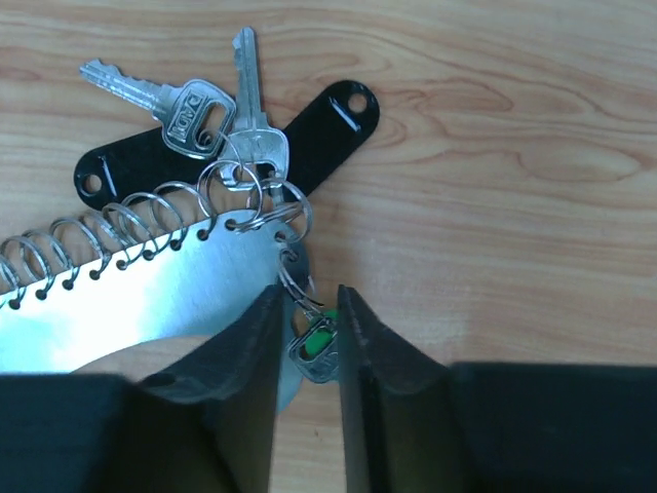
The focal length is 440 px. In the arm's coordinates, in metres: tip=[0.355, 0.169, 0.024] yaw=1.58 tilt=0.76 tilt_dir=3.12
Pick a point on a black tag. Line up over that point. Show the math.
Black tag: at (325, 119)
Going straight down, the gripper lands at: (292, 291)
Gap right in the image ≈ 0.013 m
Gap up in the image ≈ 0.060 m
Image right, in the arm's axes = (cos(yaw), sin(yaw)) = (cos(1.58), sin(1.58)) = (-0.009, 1.000)
Image up, in the arm's axes = (-sin(yaw), cos(yaw)) = (-1.000, -0.009)
Move = gap right × image right + gap up × image up = 0.013 × (-0.009, 1.000) + 0.060 × (-1.000, -0.009) = (-0.060, 0.012) m
Target = tip + move = (0.355, 0.169) + (-0.060, 0.012) = (0.295, 0.181) m
Length of the move = √((-0.060)² + 0.012²) = 0.061 m
Lined up to begin with (within 0.02 m)? 0.061 ≥ 0.02, so no
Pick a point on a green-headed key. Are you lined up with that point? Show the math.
Green-headed key: at (318, 335)
Going straight down, the gripper lands at: (292, 291)
Gap right in the image ≈ 0.010 m
Gap up in the image ≈ -0.016 m
Image right, in the arm's axes = (cos(yaw), sin(yaw)) = (cos(1.58), sin(1.58)) = (-0.009, 1.000)
Image up, in the arm's axes = (-sin(yaw), cos(yaw)) = (-1.000, -0.009)
Move = gap right × image right + gap up × image up = 0.010 × (-0.009, 1.000) + (-0.016) × (-1.000, -0.009) = (0.016, 0.010) m
Target = tip + move = (0.355, 0.169) + (0.016, 0.010) = (0.371, 0.179) m
Length of the move = √(0.016² + 0.010²) = 0.019 m
Lined up (within 0.02 m)? 0.019 < 0.02, so yes
